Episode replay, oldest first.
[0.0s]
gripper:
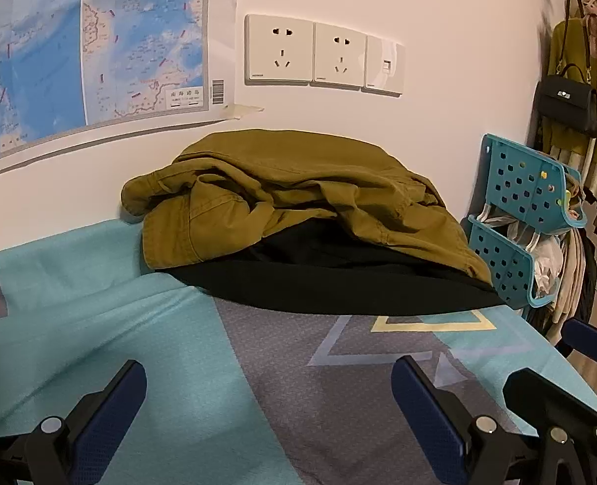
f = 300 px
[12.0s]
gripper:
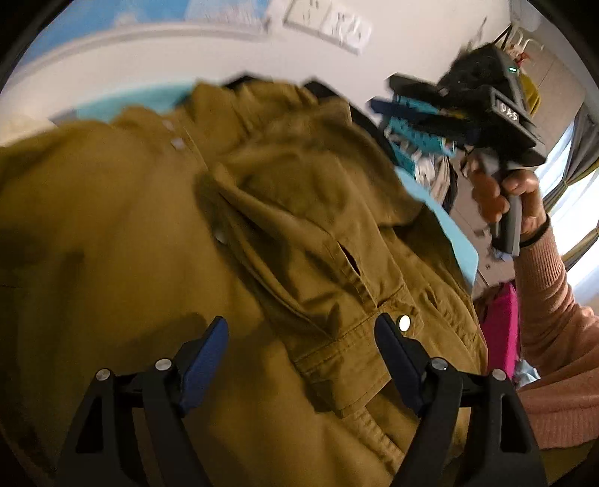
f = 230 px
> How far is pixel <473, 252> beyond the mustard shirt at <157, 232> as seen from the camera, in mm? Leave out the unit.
265
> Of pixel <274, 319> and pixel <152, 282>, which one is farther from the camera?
pixel <274, 319>
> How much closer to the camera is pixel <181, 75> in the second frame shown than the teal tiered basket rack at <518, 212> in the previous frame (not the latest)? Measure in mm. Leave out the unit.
320
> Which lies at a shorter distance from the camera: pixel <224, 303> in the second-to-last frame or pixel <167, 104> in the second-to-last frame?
pixel <224, 303> in the second-to-last frame
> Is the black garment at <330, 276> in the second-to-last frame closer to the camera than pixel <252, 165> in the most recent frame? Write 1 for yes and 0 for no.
0
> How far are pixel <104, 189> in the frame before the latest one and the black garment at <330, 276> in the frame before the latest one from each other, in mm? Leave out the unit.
285
